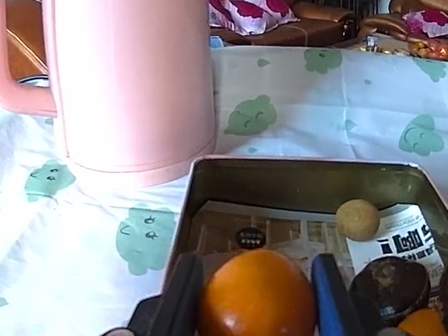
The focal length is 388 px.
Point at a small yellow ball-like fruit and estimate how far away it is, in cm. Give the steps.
Pixel: (357, 220)
Edges: (357, 199), (357, 241)
Size in pixels = 241 - 199 = 42 px
Physical size: about 2.7 cm
Depth = focal length * physical size / size in pixels = 388 * 2.7 / 42 = 24.9 cm
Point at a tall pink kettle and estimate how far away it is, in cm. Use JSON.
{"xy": [135, 26], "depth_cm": 24.0}
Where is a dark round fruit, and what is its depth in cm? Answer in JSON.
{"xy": [391, 290], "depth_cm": 17.2}
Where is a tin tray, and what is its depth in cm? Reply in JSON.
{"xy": [310, 172], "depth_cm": 24.6}
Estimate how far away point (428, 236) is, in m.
0.225
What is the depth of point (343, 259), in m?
0.229
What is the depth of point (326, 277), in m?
0.104
